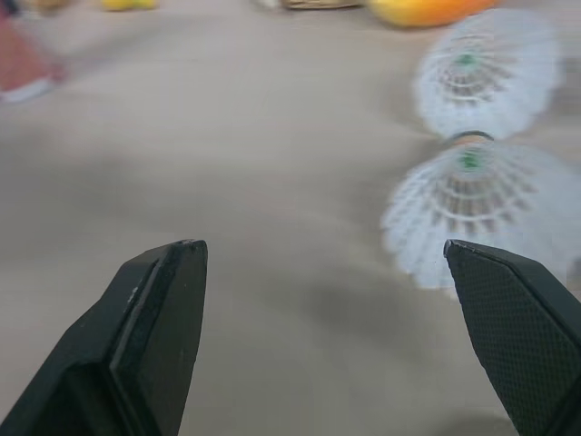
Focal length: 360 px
### How far is the spot at pixel 393,272 from me, looking through this camera? (Unit: cm)
13.0

### What's the 3D distance the spot at pixel 116,322 to the spot at pixel 376,14? (Unit: cm)
31.3

### From this vantage point, how far off is the spot at pixel 391,220? (Unit: cm)
14.8

### How far does the camera sit from the spot at pixel 181,282? (Unit: cm)
7.6

